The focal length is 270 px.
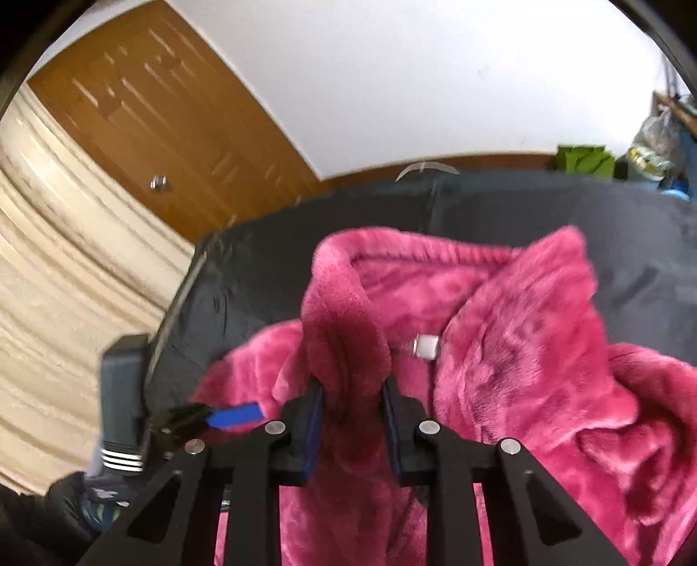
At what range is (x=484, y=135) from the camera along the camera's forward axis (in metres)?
0.967

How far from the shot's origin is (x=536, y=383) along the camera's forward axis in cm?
11.1

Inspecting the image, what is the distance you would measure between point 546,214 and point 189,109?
1405 mm

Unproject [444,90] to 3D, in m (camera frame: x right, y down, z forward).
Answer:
(0.385, -0.909, 0.845)

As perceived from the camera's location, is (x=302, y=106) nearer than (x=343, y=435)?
No

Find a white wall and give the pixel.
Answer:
[436, 65]

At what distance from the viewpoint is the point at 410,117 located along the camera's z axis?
1040mm

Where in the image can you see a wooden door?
[166, 122]

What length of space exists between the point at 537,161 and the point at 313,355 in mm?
1370

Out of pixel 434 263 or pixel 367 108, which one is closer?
pixel 434 263

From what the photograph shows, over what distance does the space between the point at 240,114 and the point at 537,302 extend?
1.518 m

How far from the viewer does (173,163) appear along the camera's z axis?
0.845 meters

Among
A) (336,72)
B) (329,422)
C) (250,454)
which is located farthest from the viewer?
(336,72)

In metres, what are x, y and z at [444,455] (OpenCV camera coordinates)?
(0.025, 0.042, 0.062)

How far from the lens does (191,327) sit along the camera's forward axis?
384 millimetres

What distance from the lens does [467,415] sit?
12.0cm

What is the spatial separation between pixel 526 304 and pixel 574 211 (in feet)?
0.443

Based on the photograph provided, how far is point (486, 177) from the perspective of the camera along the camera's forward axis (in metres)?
0.236

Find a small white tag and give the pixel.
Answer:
[425, 348]

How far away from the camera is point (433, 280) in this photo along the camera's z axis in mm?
175
